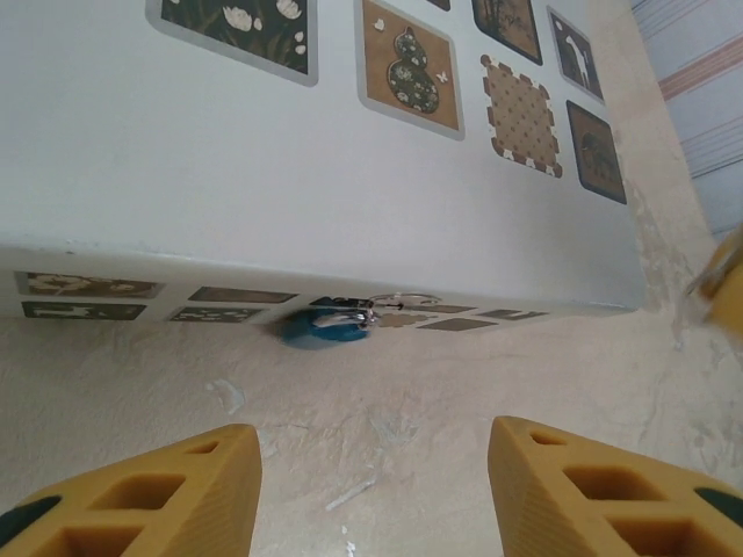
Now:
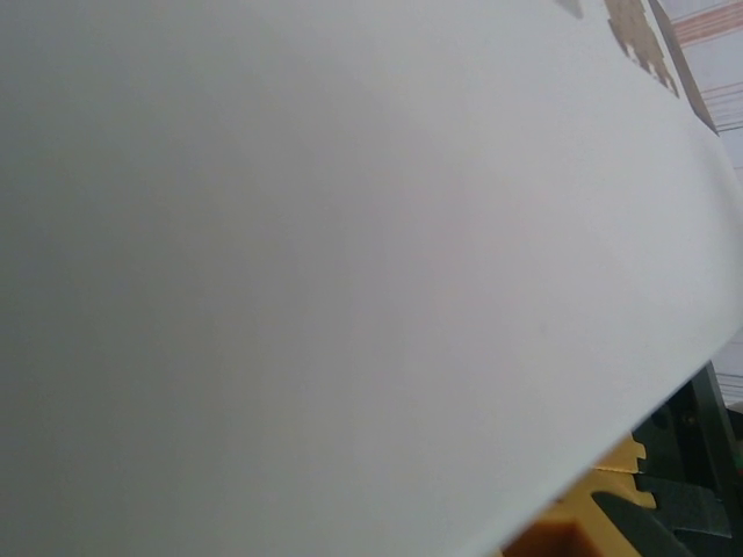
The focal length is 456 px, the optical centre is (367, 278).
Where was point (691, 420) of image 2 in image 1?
moved
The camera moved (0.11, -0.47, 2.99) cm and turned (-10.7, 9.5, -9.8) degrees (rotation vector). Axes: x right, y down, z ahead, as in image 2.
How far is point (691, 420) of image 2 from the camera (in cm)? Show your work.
Match in image 1: it moved, so can't triangulate
Depth ≈ 10.0 cm
